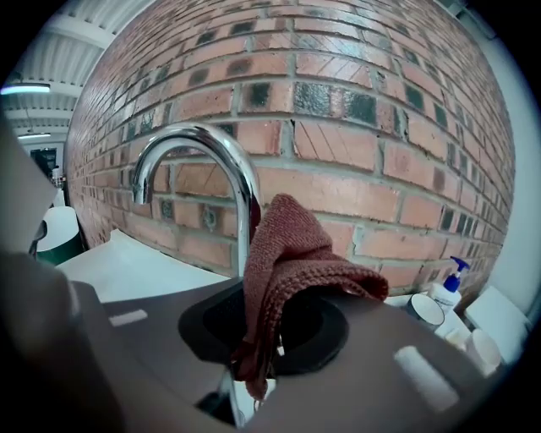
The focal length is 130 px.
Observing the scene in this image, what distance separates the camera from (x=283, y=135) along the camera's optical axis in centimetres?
14.7

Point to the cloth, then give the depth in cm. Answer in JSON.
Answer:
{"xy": [288, 253], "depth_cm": 7.6}

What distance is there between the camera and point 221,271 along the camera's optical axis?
0.715 feet

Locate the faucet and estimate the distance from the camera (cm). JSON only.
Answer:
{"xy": [197, 131], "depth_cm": 7.6}

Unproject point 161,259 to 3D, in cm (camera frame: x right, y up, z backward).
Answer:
(-24.4, -10.3, -23.0)

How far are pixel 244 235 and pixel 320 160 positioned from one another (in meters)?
0.13

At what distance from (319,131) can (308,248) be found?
0.471ft

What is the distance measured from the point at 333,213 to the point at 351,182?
4.7cm

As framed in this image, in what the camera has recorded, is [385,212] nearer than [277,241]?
No

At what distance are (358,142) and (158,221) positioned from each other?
1.237 ft

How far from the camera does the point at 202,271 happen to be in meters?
0.22

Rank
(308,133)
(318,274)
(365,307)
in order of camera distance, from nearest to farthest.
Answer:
(365,307)
(318,274)
(308,133)

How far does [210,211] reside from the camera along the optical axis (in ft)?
0.63

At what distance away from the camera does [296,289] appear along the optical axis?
2.45 inches

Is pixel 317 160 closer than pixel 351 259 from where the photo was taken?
Yes

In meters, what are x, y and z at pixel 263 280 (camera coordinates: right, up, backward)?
(-0.004, -0.038, -0.069)

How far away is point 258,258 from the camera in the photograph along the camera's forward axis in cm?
7.2

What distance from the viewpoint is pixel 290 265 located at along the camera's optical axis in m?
0.07

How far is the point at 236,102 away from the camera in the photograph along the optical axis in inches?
5.61
